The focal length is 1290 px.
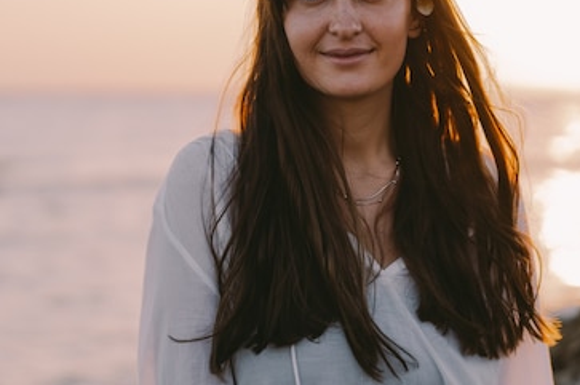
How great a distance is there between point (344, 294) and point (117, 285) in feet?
50.5

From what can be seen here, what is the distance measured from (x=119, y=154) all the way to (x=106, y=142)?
9.84 m

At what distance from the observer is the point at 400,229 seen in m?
2.93

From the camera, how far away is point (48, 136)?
7232cm

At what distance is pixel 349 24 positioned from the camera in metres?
2.76

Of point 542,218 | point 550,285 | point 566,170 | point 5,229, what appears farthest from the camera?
point 566,170

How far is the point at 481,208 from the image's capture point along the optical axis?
10.00 feet

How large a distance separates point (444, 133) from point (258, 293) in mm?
755

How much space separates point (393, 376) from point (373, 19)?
2.53ft

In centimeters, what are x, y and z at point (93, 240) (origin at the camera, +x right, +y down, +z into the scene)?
(-373, 91, 2453)

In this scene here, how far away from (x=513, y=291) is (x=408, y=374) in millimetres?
442

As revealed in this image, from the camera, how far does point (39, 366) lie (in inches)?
477

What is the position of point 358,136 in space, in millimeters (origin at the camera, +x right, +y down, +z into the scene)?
(160, -131, 3000)

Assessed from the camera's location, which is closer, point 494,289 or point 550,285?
point 494,289

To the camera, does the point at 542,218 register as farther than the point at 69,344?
Yes

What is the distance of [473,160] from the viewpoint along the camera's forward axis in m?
3.13

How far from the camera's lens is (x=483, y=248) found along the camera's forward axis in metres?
3.02

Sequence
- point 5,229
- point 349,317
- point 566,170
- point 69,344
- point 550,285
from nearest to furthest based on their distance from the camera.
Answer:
point 349,317, point 69,344, point 550,285, point 5,229, point 566,170

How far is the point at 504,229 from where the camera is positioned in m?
3.05

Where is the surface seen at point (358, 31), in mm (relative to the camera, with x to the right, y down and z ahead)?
(149, -349, 2779)

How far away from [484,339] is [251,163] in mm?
670

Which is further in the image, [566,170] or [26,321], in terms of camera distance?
[566,170]

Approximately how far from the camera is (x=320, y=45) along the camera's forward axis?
2801mm
